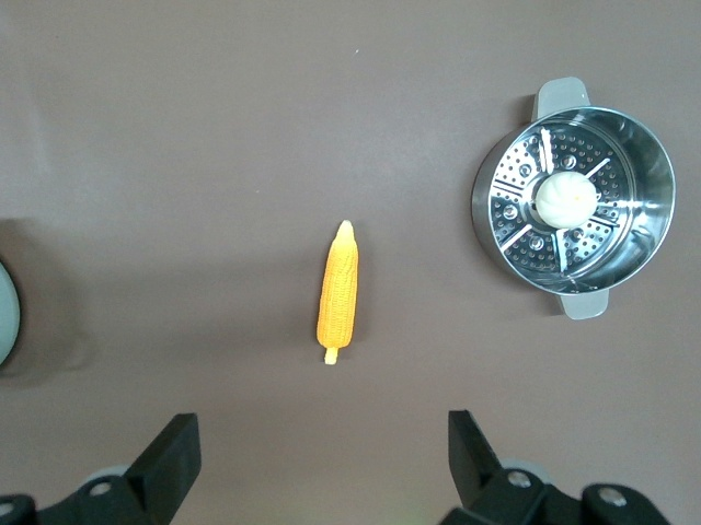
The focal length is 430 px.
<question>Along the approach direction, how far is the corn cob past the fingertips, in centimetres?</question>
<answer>Approximately 42 centimeters.</answer>
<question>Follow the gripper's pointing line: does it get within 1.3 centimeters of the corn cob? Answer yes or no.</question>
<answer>No.</answer>
